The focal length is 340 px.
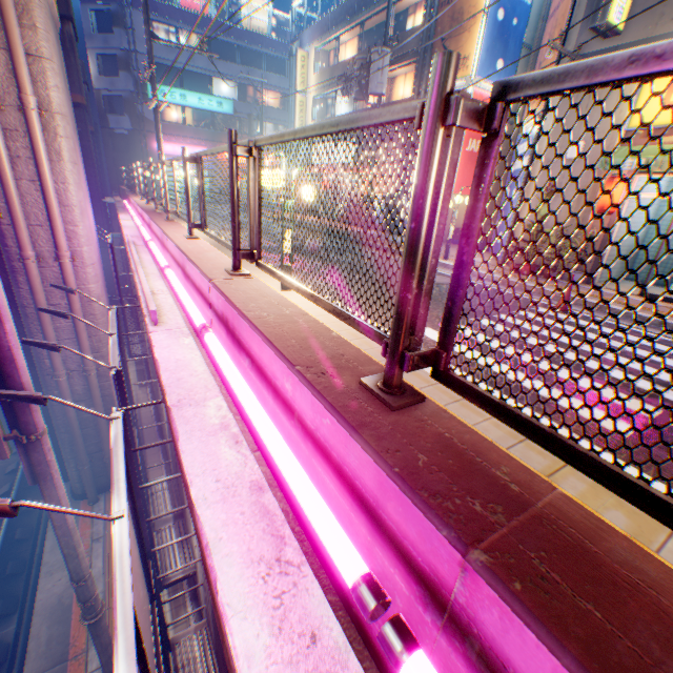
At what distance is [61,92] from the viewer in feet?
20.1

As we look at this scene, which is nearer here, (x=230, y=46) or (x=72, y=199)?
(x=72, y=199)

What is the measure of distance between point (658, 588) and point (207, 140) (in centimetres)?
4190

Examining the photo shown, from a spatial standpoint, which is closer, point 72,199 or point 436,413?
point 436,413

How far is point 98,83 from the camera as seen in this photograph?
100.0ft

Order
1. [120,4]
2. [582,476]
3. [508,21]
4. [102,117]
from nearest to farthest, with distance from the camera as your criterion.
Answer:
1. [582,476]
2. [508,21]
3. [120,4]
4. [102,117]

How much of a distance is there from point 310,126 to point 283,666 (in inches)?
109

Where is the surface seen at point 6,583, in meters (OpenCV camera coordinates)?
(-7.87, 5.89, 8.03)

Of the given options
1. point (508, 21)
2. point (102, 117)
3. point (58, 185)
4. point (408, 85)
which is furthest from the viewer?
point (102, 117)

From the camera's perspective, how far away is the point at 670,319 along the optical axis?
7.14 metres

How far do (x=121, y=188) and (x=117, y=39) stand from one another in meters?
14.5

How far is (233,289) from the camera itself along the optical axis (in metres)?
3.00

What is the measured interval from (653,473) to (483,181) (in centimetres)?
344

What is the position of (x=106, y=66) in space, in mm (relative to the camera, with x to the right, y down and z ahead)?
(-20708, -24310, 30328)

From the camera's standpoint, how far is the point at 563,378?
183 inches

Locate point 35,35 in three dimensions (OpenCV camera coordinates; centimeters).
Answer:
(-502, -502, 561)

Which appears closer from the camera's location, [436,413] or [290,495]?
[436,413]

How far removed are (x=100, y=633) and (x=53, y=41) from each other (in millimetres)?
9567

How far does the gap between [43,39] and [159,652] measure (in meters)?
9.13

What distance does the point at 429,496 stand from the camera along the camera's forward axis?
1068mm

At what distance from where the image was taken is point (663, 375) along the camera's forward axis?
4977 mm

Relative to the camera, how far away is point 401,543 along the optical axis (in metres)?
1.15

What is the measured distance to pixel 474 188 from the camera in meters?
1.28
